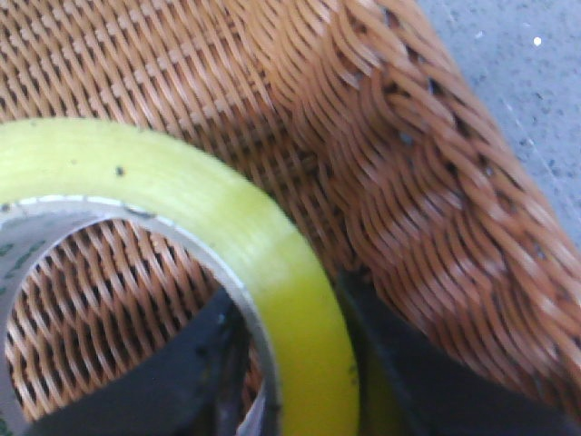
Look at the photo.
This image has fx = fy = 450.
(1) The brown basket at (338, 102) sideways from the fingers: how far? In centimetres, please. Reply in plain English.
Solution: I need to move sideways to line up with the brown basket at (338, 102), and the move is 1.6 cm to the right.
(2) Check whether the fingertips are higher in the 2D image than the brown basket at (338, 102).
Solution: No.
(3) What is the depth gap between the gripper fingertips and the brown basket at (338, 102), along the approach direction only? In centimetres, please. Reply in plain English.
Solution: For the fingertips to be even with the brown basket at (338, 102), the arm must advance 5.0 cm.
